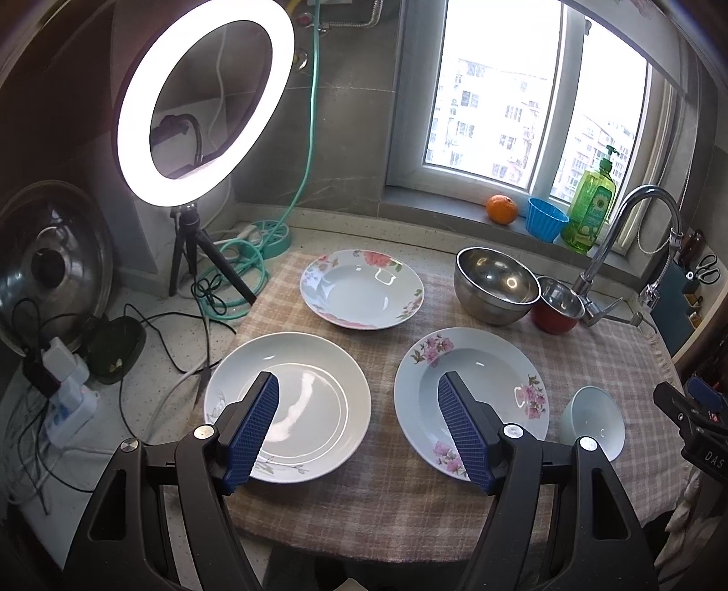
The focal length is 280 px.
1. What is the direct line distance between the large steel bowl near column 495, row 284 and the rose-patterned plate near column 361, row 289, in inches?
roughly 8.8 in
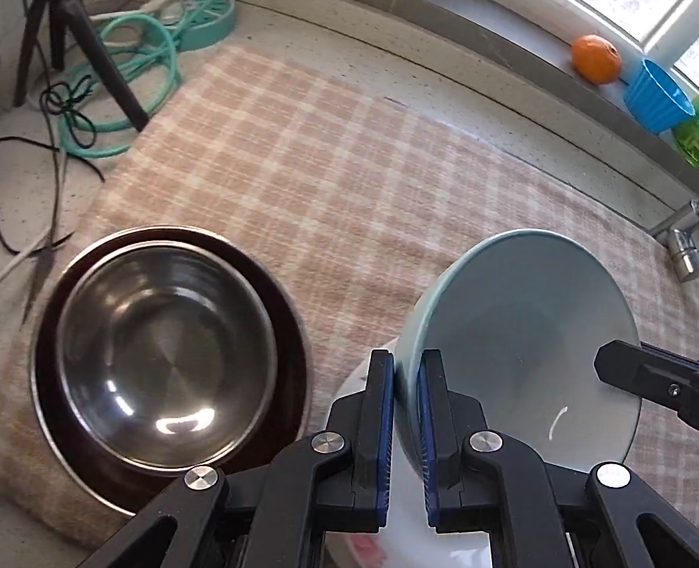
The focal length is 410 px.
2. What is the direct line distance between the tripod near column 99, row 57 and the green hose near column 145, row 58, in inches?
roughly 4.2 in
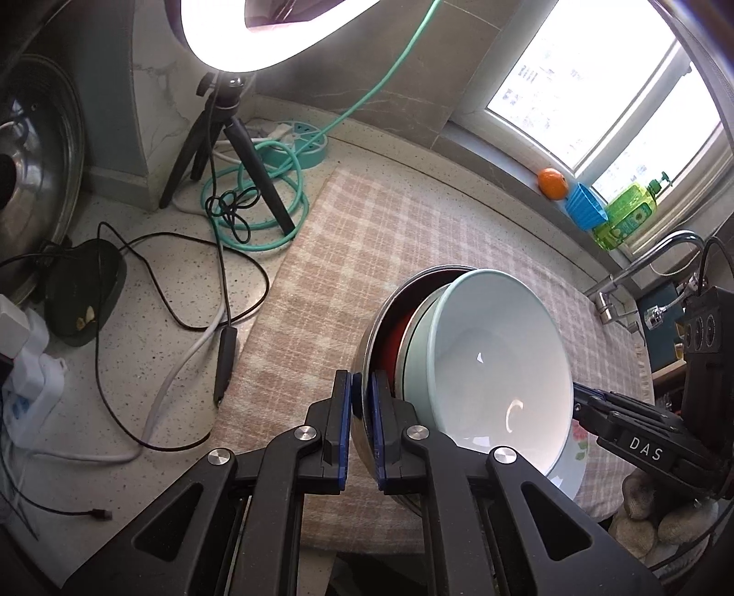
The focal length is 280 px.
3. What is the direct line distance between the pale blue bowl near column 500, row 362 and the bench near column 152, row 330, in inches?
roughly 11.9 in
